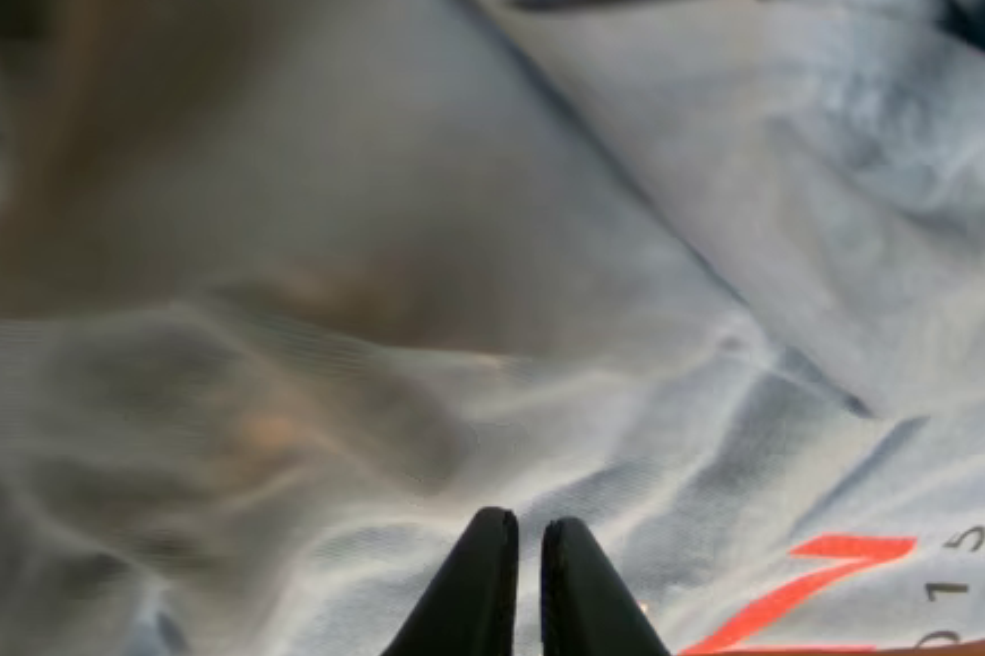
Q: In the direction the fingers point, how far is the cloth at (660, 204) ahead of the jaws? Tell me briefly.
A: About 4.2 cm.
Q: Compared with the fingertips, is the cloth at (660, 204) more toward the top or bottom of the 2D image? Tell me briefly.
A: The cloth at (660, 204) is nearer the top of the 2D image than the fingertips.
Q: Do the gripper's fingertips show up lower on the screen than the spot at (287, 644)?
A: No.
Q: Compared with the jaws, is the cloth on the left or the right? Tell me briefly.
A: I'd say right.
